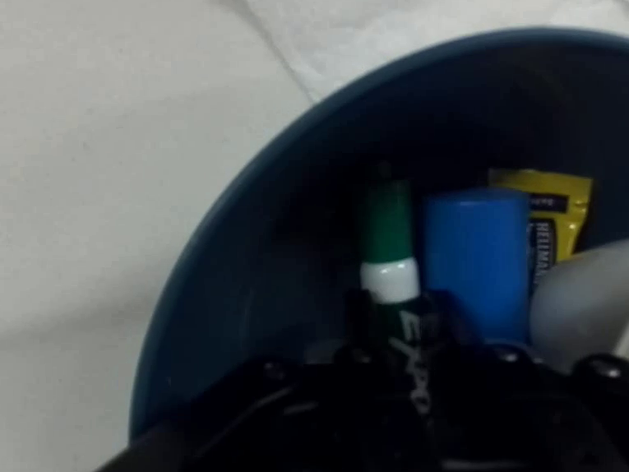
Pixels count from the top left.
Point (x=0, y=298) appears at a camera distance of 166 mm.
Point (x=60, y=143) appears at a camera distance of 161 mm.
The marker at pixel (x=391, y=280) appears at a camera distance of 152 mm.
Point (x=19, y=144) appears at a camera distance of 159 mm.
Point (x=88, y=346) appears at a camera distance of 175 mm.
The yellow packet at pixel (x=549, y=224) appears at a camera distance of 170 mm.
